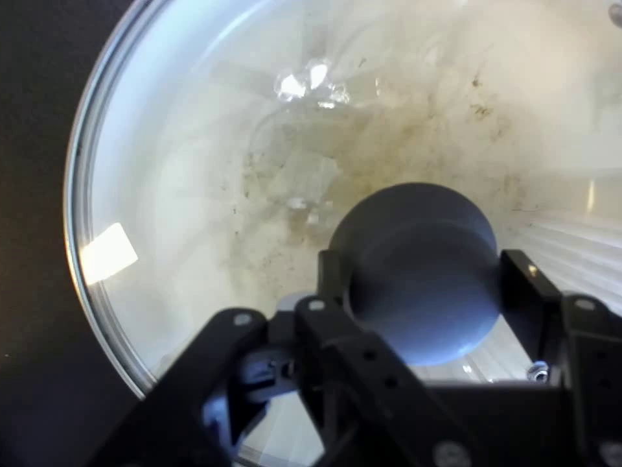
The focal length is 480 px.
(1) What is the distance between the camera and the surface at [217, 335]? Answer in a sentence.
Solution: The camera sees the surface at [217, 335] at a depth of 11.2 centimeters.
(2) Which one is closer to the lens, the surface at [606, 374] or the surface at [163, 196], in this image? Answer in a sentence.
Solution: Of the surface at [606, 374] and the surface at [163, 196], the shallower in depth is the surface at [606, 374].
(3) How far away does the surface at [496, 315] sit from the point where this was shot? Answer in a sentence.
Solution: The estimated depth of the surface at [496, 315] from the camera is 15.4 centimeters.
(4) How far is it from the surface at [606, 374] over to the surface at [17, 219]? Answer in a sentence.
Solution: In the real scene, the surface at [606, 374] and the surface at [17, 219] are separated by 28.5 centimeters, point to point.
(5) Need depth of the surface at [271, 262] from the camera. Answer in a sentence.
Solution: The distance between the camera and the surface at [271, 262] comes out to 27.6 centimeters.
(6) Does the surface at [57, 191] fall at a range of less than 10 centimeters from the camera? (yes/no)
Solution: No.
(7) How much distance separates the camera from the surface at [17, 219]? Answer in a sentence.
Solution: Seen from the camera, the surface at [17, 219] lies at a depth of 27.0 centimeters.
